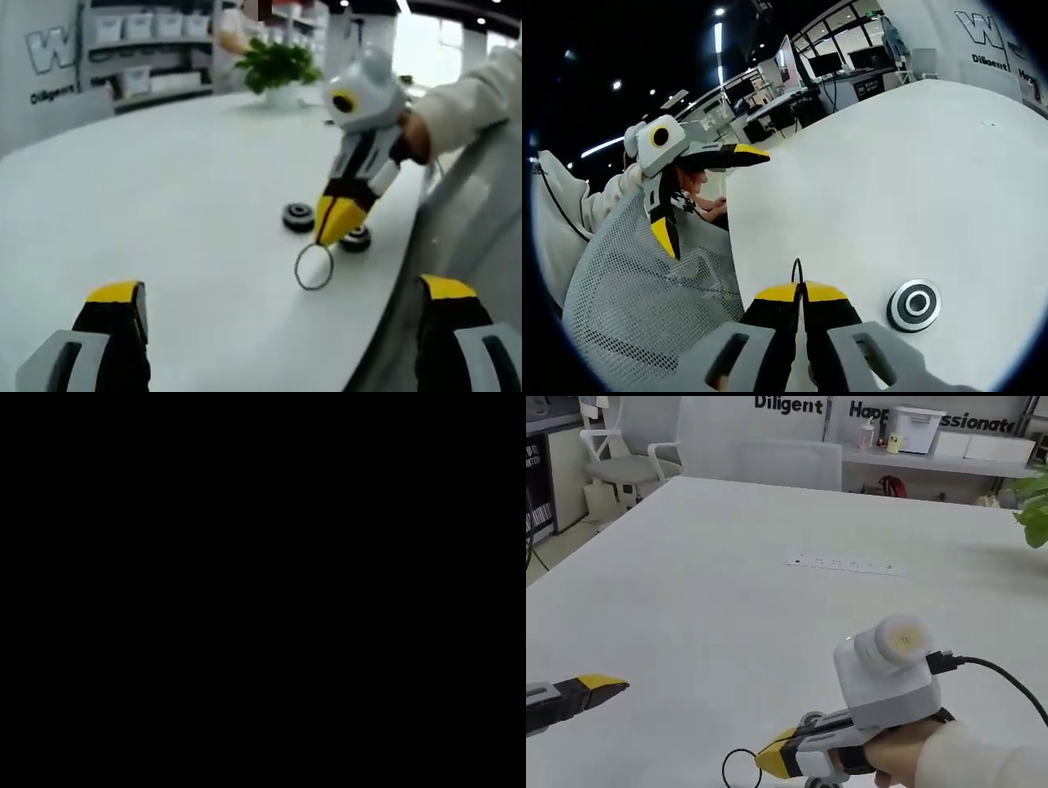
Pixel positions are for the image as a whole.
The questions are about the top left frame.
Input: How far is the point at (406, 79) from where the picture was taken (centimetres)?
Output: About 322 cm.
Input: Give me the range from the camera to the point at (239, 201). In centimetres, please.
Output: About 36 cm.
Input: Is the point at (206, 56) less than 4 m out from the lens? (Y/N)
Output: Y
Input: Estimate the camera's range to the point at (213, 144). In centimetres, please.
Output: 57 cm, roughly.
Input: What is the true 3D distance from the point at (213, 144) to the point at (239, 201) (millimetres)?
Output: It's about 270 mm.
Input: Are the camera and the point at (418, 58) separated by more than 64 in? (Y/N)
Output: Y
